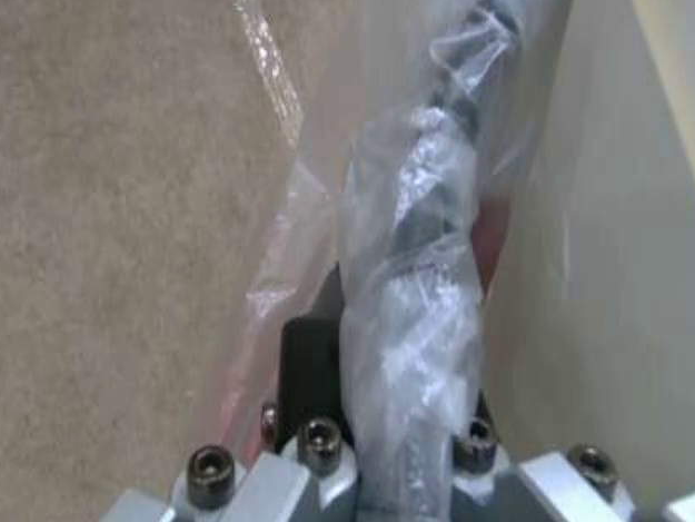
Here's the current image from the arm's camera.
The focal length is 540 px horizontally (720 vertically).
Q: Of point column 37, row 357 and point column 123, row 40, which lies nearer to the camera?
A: Point column 37, row 357
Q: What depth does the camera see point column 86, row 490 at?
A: 448 millimetres
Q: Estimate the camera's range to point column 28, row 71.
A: 557 millimetres
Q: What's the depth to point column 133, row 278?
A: 535 millimetres
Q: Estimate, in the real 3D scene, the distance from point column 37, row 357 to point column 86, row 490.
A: 101 millimetres
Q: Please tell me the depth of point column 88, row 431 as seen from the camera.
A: 466 millimetres
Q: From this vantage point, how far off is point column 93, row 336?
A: 496 millimetres
